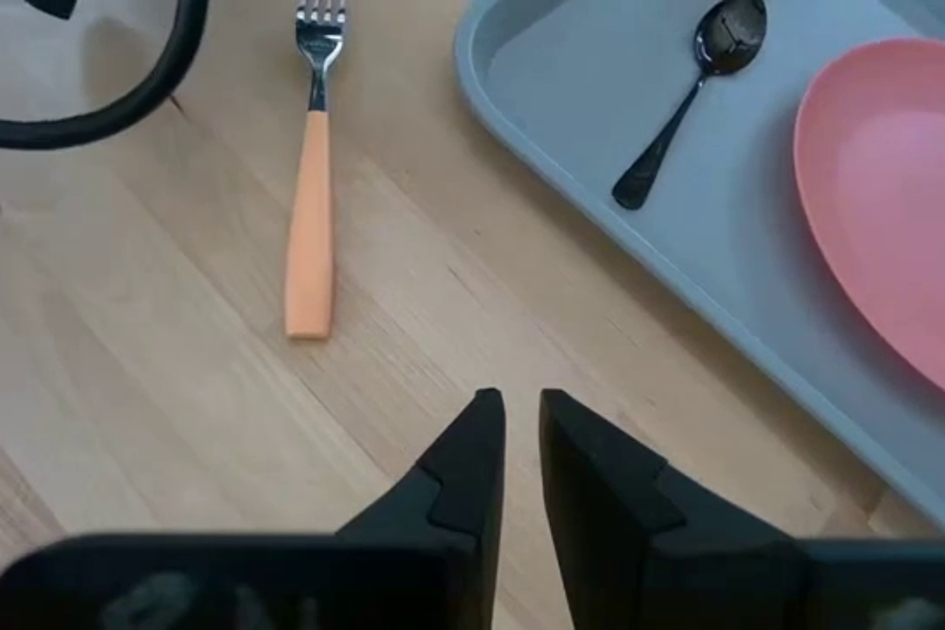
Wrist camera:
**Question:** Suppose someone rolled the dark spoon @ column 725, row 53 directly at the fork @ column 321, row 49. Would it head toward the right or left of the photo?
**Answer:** left

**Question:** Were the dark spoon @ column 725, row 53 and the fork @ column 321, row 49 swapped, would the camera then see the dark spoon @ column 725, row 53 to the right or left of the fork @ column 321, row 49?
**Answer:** left

